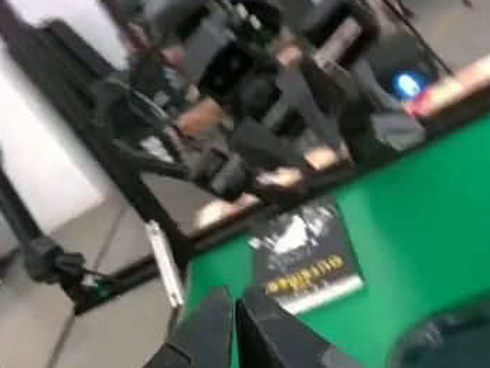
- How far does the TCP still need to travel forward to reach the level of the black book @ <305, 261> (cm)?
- 37.0 cm
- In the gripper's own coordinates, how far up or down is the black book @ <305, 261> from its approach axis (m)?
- 0.151 m down
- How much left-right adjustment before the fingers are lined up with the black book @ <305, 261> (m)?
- 0.107 m to the right
